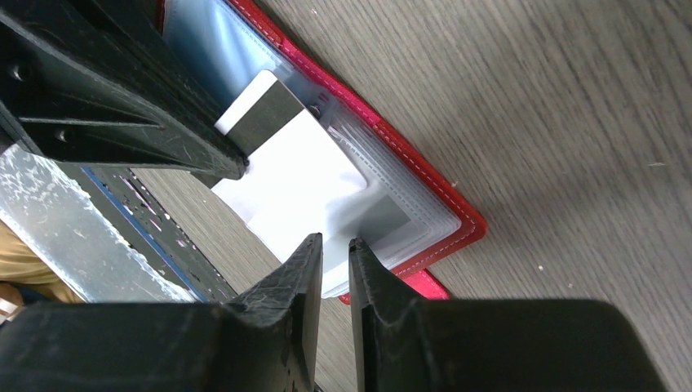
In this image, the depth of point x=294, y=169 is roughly 14 centimetres.
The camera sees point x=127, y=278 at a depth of 41 centimetres.
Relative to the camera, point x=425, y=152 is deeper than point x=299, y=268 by 2 centimetres.
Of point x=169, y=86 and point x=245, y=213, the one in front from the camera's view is point x=169, y=86.
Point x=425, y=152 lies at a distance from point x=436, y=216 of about 2 centimetres.
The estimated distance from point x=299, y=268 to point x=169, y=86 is 8 centimetres.
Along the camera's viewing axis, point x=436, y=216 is 13 centimetres out.
